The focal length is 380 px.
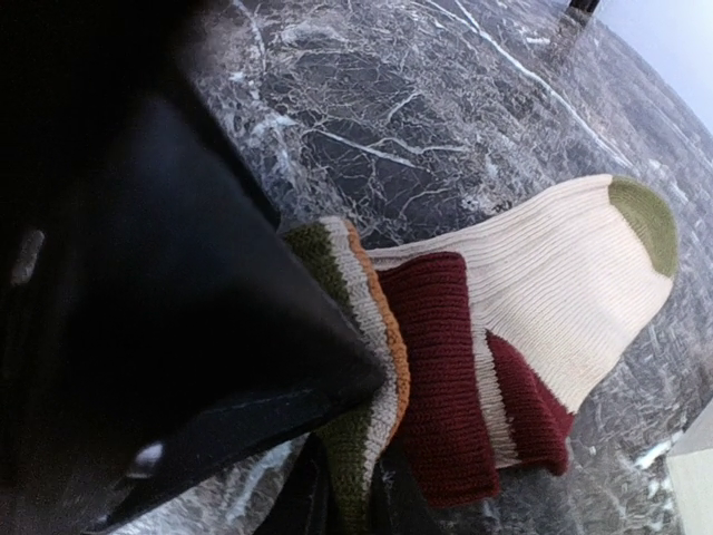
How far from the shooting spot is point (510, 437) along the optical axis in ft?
0.310

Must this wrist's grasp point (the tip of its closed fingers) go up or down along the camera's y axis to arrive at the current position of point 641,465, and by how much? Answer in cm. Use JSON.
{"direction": "down", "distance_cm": 2.8}

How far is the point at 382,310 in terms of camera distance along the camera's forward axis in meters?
0.088

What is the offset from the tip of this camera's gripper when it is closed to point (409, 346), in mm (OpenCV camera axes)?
(17, -31, 7)

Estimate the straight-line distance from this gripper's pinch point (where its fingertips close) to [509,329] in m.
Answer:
0.068

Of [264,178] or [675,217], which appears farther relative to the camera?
[675,217]

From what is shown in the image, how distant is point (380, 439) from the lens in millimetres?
76

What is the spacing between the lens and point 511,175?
0.168 metres

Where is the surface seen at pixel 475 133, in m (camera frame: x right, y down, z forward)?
(0.065, -0.068, 0.178)

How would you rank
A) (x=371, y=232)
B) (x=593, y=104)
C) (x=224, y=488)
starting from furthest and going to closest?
(x=593, y=104) > (x=371, y=232) > (x=224, y=488)

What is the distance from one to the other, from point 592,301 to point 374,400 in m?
0.109

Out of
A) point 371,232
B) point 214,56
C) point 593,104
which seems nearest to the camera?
point 371,232

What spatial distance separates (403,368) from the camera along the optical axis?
85mm

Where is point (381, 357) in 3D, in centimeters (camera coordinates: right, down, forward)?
(0.8, 2.0, 8.4)

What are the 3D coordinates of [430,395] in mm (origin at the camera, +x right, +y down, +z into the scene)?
(22, 34, 95)

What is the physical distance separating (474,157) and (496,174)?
0.043 ft

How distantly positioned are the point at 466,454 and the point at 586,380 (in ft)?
0.211

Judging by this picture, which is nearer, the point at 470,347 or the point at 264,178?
the point at 470,347

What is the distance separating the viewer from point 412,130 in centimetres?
17.0

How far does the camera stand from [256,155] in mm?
148

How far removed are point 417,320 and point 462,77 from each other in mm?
172

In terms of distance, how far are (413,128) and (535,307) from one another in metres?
0.099

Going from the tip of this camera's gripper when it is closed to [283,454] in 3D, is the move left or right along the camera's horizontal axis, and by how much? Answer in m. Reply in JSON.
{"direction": "left", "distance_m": 0.018}

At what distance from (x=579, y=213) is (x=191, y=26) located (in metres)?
0.245

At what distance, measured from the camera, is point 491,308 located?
4.80 inches

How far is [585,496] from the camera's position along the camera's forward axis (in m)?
0.101

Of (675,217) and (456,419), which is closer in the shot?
(456,419)
